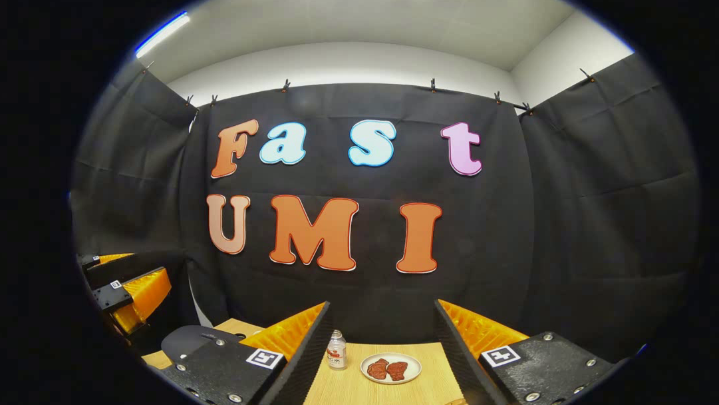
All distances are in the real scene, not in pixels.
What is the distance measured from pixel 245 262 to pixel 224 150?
23.98 inches

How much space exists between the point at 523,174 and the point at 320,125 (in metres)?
0.99

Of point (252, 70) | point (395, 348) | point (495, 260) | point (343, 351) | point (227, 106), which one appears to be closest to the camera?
point (343, 351)

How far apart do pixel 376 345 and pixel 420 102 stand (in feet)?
4.00

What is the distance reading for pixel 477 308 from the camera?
27.99 inches

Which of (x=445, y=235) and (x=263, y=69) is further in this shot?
(x=263, y=69)

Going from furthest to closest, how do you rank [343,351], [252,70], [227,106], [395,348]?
[252,70] → [227,106] → [395,348] → [343,351]

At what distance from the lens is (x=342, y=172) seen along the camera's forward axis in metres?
0.83

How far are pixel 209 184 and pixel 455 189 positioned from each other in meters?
1.14

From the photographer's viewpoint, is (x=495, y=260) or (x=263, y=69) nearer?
(x=495, y=260)

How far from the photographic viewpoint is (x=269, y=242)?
32.28 inches

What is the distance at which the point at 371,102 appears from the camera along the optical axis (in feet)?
2.90

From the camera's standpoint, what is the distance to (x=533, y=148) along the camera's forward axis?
32.81 inches

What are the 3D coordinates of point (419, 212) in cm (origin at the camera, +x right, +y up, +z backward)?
(22.6, -4.4, -78.5)

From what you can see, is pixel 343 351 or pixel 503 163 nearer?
pixel 343 351

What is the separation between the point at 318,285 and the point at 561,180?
1.19 m

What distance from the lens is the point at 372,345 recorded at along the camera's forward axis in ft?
2.19

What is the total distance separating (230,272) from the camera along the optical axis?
0.82 meters

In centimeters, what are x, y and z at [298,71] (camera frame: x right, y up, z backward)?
(-49.6, 114.0, -131.4)

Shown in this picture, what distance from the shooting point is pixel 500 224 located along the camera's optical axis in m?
0.77

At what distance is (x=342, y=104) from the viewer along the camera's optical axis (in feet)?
2.90

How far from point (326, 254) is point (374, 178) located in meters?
0.38

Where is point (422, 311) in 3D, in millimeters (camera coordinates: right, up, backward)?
(242, -496, -730)
